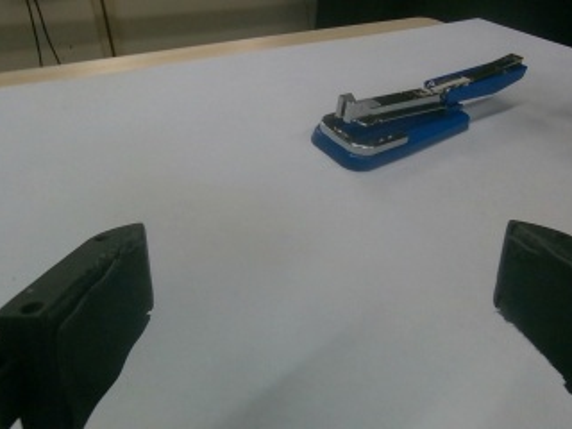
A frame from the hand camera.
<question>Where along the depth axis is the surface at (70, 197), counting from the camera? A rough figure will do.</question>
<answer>22 centimeters.</answer>
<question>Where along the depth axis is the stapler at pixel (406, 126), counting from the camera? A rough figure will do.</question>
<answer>29 centimeters.</answer>
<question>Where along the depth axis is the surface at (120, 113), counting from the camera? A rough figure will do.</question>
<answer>30 centimeters.</answer>
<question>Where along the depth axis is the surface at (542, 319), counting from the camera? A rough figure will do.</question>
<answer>8 centimeters.</answer>
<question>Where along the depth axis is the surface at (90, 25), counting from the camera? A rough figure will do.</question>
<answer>126 centimeters.</answer>
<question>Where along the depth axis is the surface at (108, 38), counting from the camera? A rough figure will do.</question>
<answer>132 centimeters.</answer>
